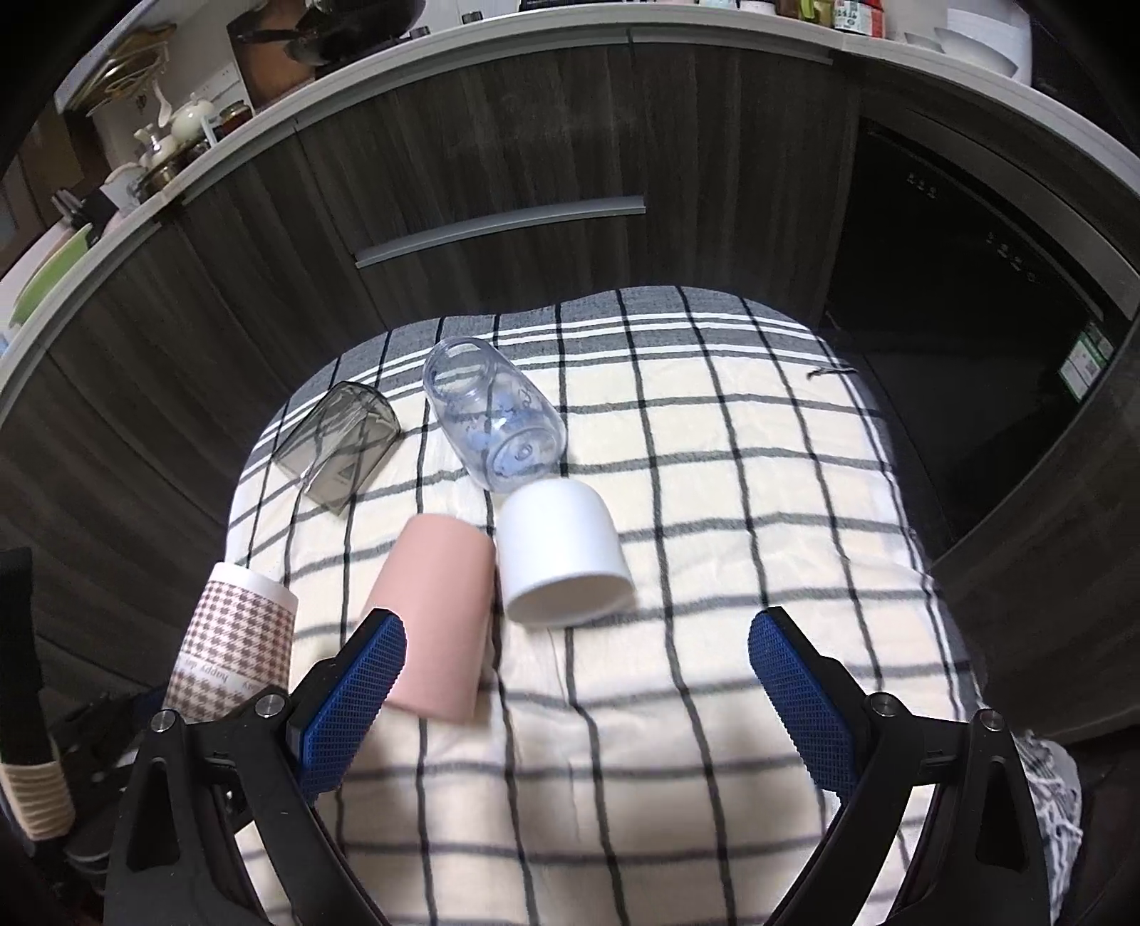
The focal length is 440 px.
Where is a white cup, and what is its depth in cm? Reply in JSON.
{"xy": [563, 573], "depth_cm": 19.9}
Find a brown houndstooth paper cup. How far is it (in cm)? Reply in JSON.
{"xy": [235, 651], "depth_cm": 14.0}
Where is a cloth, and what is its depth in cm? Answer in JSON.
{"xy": [627, 776], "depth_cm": 19.9}
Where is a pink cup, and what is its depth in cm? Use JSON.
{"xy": [437, 577], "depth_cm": 21.4}
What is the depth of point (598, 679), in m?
0.232
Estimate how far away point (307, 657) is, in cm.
25.4
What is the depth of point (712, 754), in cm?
19.8
